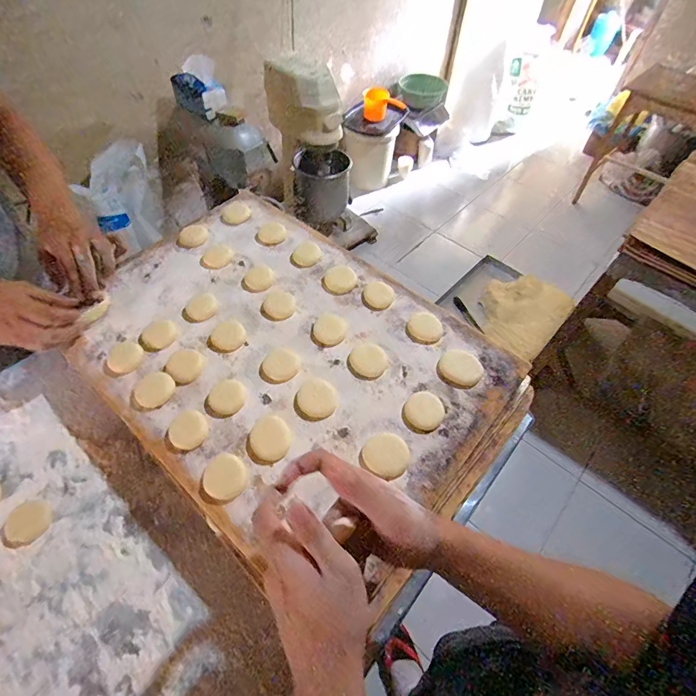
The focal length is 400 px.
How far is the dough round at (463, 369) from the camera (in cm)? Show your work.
Edges: (436, 368), (483, 368)
Real size ≈ 6.5 cm
Size in pixels = 483 − 436 = 47 px
Depth = focal length × real size ÷ size in pixels = 400 × 6.5 ÷ 47 = 55.3 cm
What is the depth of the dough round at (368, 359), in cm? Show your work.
Edges: (347, 361), (388, 361)
Real size ≈ 5.8 cm
Size in pixels = 388 − 347 = 41 px
Depth = focal length × real size ÷ size in pixels = 400 × 5.8 ÷ 41 = 56.6 cm
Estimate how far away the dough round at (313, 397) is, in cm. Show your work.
Edges: (294, 400), (338, 400)
Real size ≈ 5.7 cm
Size in pixels = 338 − 294 = 44 px
Depth = focal length × real size ÷ size in pixels = 400 × 5.7 ÷ 44 = 51.8 cm
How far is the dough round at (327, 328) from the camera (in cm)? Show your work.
Edges: (311, 330), (347, 330)
Real size ≈ 5.3 cm
Size in pixels = 347 − 311 = 36 px
Depth = focal length × real size ÷ size in pixels = 400 × 5.3 ÷ 36 = 58.9 cm
